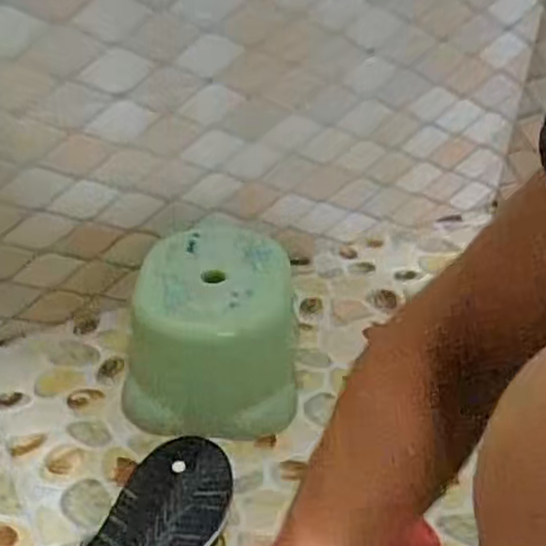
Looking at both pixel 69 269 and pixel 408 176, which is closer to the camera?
pixel 69 269

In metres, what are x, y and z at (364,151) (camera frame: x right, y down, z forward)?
(0.132, -0.176, 1.075)

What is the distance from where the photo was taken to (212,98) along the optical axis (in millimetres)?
901

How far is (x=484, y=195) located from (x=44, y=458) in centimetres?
84.4

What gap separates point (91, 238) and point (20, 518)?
1.221 feet

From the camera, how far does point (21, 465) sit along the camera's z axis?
2.462ft

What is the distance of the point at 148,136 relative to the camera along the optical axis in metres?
0.890

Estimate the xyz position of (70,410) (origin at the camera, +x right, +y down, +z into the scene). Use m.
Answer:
(-0.241, 0.163, 0.820)

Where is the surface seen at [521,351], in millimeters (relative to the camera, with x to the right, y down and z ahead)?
(129, 41, 382)

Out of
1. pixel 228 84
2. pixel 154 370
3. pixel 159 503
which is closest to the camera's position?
pixel 159 503

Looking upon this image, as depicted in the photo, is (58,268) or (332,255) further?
(332,255)

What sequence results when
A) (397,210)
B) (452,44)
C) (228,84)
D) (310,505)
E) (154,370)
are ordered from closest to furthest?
(310,505) < (154,370) < (228,84) < (452,44) < (397,210)

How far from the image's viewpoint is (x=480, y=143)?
3.907 feet

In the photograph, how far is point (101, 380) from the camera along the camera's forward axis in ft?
2.844

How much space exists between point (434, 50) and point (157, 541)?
0.758 meters

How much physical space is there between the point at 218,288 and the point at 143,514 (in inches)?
10.38

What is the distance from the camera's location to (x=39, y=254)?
89.7 centimetres

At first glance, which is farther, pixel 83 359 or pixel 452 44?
pixel 452 44

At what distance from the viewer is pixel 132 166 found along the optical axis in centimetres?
89.3

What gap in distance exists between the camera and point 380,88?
1014 millimetres

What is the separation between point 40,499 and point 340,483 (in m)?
0.446

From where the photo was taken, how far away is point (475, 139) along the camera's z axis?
1.181 m

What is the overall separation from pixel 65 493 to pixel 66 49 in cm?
47.9
